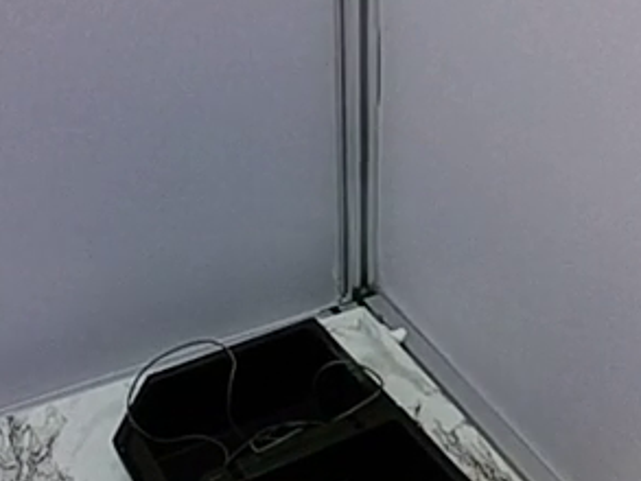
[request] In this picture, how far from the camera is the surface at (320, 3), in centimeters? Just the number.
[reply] 66.5
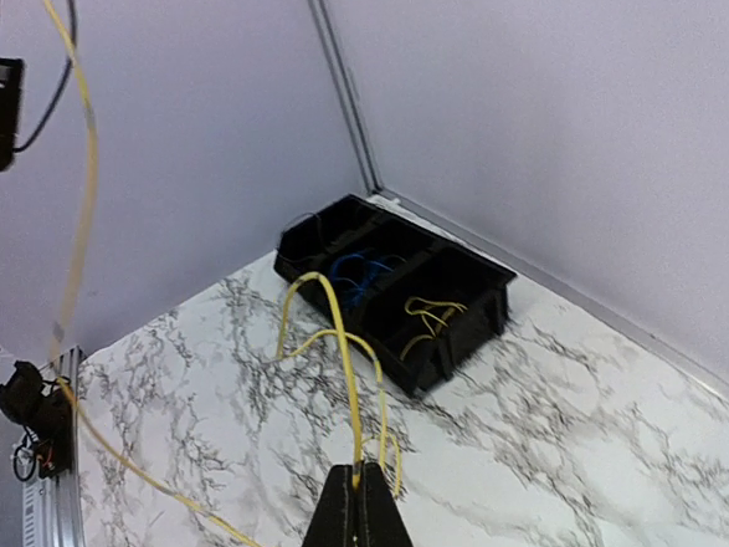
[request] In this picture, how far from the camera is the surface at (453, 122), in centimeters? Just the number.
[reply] 60.4
